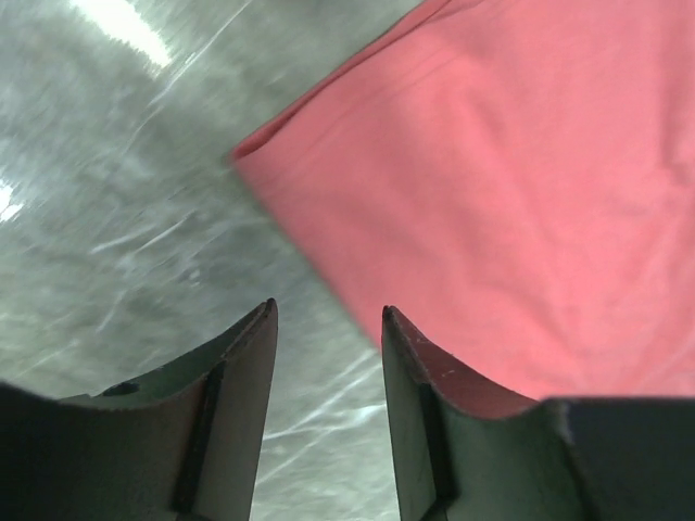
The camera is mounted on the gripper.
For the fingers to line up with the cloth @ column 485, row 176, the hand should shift 83 millimetres right.
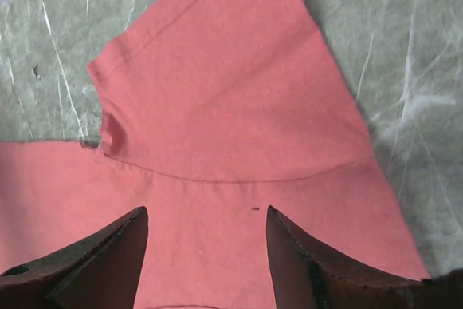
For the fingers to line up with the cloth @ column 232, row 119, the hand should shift 15 millimetres right.
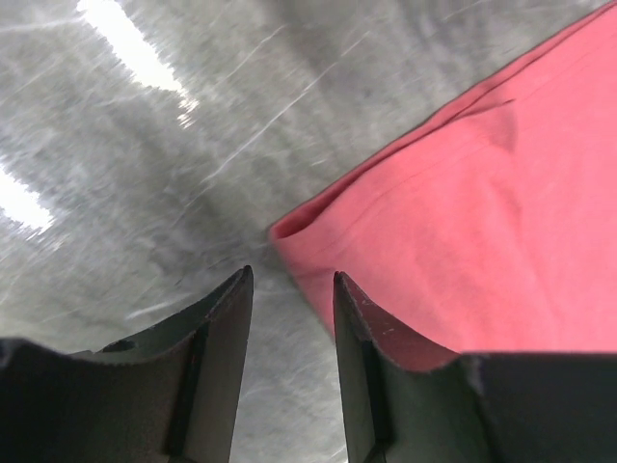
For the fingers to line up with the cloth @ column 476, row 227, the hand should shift 97 millimetres right.
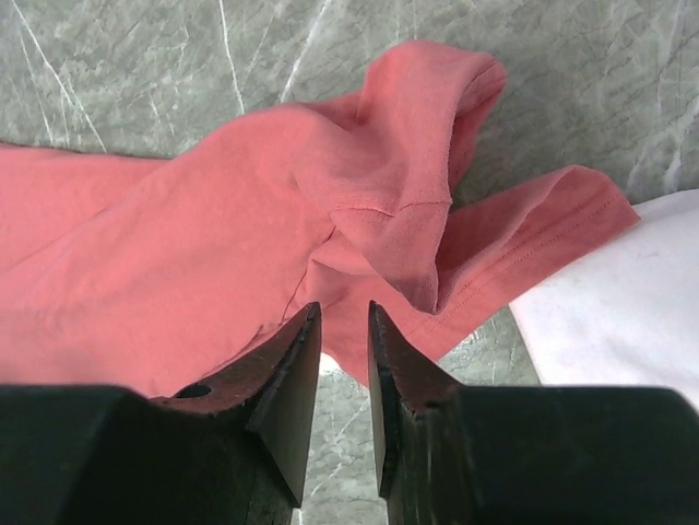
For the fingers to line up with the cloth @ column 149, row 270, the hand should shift 155 millimetres left.
